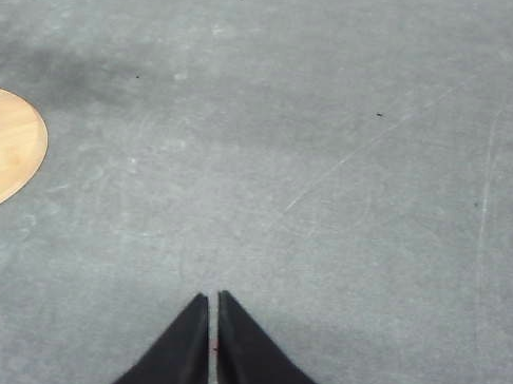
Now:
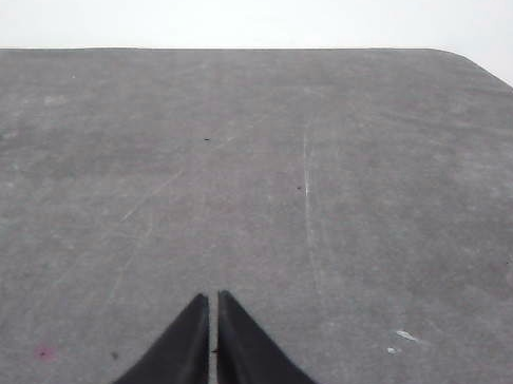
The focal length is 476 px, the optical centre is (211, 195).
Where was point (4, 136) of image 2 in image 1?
[175, 77]
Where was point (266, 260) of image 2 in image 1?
[428, 293]
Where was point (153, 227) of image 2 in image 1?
[316, 226]
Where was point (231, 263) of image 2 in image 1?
[392, 289]
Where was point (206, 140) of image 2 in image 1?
[378, 116]
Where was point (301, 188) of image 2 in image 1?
[478, 205]
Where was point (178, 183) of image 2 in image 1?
[345, 172]
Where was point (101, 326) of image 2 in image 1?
hidden
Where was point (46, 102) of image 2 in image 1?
[214, 34]
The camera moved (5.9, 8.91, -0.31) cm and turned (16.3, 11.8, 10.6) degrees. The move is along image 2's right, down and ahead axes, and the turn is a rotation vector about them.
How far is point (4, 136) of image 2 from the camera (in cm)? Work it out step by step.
Same point in image 1: (175, 77)
Lens distortion: small
With the camera's turn undone = (175, 77) rotated by (-16.3, -11.8, -10.6) degrees = (67, 230)
Disparity in y = 230 − 136 = 94 px
Pixels from centre = 230 − 195 = 35 px
Depth = (focal length × move down − pixels from centre × move ahead) ÷ disparity = (476 × 8.91 − 35 × (-0.31)) ÷ 94 = (4241.16 − (-10.85)) ÷ 94 = 4252.01 ÷ 94 = 45.2 cm
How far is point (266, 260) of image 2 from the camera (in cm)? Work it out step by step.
Same point in image 1: (428, 293)
Lens distortion: small
With the camera's turn undone = (428, 293) rotated by (-16.3, -11.8, -10.6) degrees = (359, 398)
Disparity in y = 398 − 260 = 138 px
Pixels from centre = 398 − 195 = 203 px
Depth = (focal length × move down − pixels from centre × move ahead) ÷ disparity = (476 × 8.91 − 203 × (-0.31)) ÷ 138 = (4241.16 − (-62.93)) ÷ 138 = 4304.09 ÷ 138 = 31.2 cm
